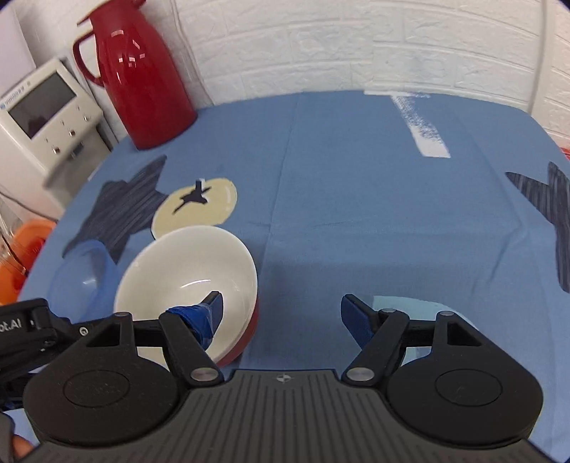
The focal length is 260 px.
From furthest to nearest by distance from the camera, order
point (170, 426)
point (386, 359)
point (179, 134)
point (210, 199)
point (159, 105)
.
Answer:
point (179, 134), point (159, 105), point (210, 199), point (386, 359), point (170, 426)

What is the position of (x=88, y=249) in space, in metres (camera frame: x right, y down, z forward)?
(-0.210, 0.019, 0.229)

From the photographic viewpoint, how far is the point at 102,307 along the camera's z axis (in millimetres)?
191

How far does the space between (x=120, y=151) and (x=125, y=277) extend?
41.8cm

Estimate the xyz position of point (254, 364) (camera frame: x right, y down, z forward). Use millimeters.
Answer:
(-21, 94, 172)

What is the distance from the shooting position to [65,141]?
1.286ft

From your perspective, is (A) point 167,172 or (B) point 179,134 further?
(B) point 179,134

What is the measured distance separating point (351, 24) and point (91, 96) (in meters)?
0.588

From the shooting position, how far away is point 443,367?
0.172 ft

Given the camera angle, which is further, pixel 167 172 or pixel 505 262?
pixel 167 172

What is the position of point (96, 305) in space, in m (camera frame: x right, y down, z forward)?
(-0.165, 0.064, 0.184)

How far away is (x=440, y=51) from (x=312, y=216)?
1.252 feet

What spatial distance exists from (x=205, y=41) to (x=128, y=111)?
186 mm

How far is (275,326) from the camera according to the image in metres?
0.188

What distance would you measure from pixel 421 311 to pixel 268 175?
0.700 feet

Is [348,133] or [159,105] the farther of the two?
[159,105]

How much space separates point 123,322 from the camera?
7.6cm

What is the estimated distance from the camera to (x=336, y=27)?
0.330m

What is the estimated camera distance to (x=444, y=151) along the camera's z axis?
274 millimetres

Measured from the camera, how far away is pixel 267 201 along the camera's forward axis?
272mm

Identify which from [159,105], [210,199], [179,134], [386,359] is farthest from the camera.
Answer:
[179,134]

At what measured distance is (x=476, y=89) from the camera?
343 millimetres

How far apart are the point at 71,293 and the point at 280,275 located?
0.267m
